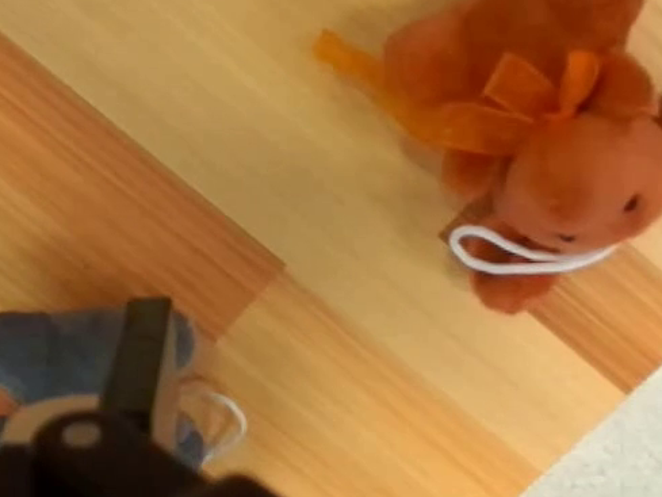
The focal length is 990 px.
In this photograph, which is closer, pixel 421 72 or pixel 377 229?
pixel 421 72

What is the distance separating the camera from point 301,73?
24.9cm

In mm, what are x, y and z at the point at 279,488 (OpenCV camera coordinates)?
(-15, 69, 288)

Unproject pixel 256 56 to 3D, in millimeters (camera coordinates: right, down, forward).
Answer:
(-19, -48, 248)

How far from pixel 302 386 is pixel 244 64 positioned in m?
0.091

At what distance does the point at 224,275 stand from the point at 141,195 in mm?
31

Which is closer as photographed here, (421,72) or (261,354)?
(421,72)

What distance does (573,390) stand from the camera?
27.4cm

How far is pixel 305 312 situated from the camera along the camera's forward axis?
270 millimetres

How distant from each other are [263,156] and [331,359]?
0.060 metres

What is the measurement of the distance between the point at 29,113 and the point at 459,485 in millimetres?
157

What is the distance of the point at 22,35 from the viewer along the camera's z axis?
249 millimetres

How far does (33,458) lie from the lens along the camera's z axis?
10.9cm

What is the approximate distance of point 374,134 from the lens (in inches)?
9.96

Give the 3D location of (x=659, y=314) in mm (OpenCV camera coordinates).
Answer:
(86, 17, 265)

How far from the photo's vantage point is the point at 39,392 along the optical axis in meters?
0.239

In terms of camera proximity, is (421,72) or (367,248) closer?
(421,72)

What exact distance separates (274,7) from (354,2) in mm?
20

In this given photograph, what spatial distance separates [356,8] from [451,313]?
8.4cm

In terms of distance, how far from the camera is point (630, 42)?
242mm

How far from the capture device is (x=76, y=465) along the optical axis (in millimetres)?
107
